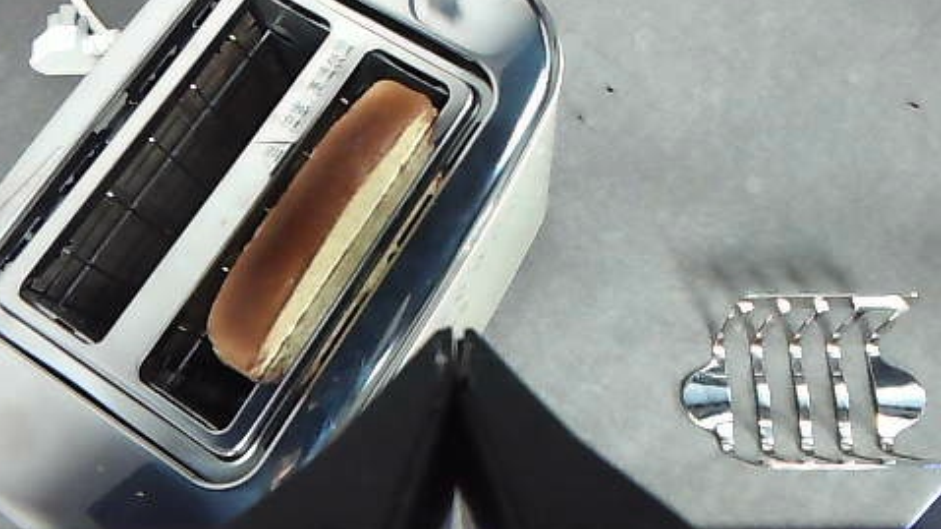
To bring the toaster at pixel <67, 384> horizontally closer to the bread at pixel <307, 250>, is moving it rightward in the image the wrong way?
No
If someone pokes the left side of the toaster at pixel <67, 384> from the camera's perspective, does it slide farther or closer with respect to the bread at pixel <307, 250>?
Closer
